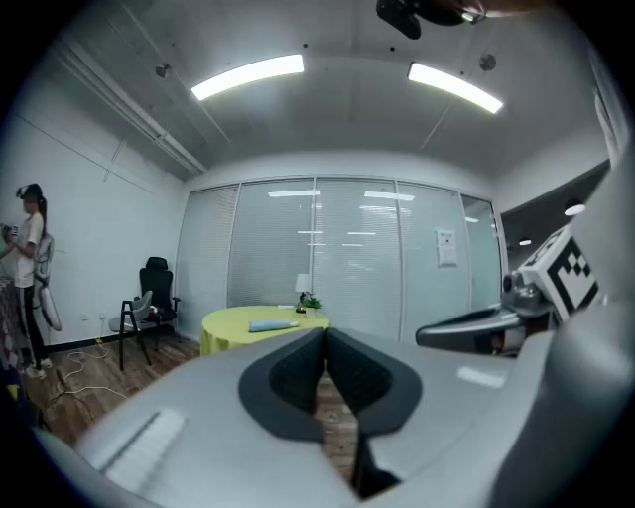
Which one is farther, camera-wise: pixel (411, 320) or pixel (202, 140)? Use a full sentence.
Checking pixel (411, 320) against pixel (202, 140), the farther from the camera turns out to be pixel (202, 140).
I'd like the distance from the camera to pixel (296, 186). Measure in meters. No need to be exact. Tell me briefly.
The depth of pixel (296, 186) is 1.9 metres.
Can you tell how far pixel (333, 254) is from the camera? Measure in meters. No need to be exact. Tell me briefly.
The scene depth at pixel (333, 254) is 1.7 metres.
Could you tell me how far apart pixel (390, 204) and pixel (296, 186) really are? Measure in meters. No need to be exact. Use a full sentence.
Measured point to point, pixel (390, 204) and pixel (296, 186) are 1.3 metres apart.
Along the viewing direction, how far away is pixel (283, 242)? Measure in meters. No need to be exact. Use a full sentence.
From where the picture was taken, pixel (283, 242) is about 1.8 metres away.
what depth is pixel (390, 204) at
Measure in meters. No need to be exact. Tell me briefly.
Looking through the camera, pixel (390, 204) is about 1.8 metres away.
